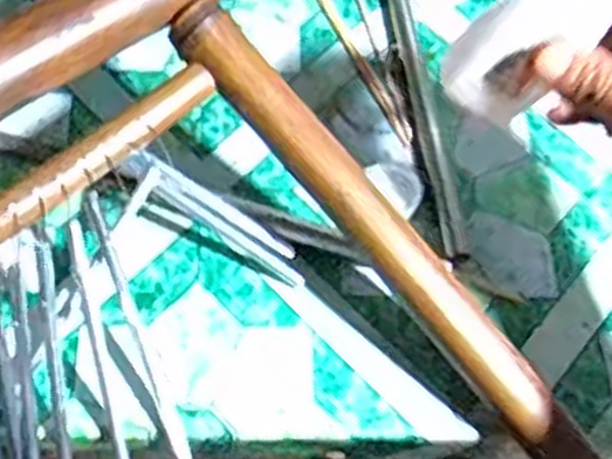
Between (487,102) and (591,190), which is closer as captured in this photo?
(487,102)

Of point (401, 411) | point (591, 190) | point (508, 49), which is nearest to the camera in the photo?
point (508, 49)

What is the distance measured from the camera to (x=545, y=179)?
1.592 feet

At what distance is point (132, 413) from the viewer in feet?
1.315

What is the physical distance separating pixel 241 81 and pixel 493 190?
0.510ft

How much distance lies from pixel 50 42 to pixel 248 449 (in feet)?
0.650

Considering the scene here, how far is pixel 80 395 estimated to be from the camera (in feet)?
1.315

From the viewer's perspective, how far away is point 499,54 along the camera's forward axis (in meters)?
0.369

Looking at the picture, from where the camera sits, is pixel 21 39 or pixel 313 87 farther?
pixel 313 87

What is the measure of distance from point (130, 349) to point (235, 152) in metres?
0.123

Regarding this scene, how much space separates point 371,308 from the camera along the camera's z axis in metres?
0.440

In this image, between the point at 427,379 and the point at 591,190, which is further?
the point at 591,190

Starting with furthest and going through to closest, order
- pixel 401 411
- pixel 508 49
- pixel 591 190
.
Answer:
pixel 591 190 > pixel 401 411 > pixel 508 49

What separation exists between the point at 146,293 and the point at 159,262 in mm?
17

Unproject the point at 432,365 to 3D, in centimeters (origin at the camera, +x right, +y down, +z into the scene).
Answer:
(5.9, 6.4, 42.8)

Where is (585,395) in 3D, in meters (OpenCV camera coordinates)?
(0.130, 0.077, 0.428)

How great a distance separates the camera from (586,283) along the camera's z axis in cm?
45.5

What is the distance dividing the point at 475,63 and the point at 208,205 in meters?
0.145

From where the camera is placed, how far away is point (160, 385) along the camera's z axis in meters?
0.408

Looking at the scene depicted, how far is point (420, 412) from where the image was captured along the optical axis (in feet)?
1.361

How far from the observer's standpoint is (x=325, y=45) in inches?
20.36

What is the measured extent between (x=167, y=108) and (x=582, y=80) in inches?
6.72

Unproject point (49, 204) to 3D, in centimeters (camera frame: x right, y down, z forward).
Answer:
(-10.4, -1.0, 36.7)
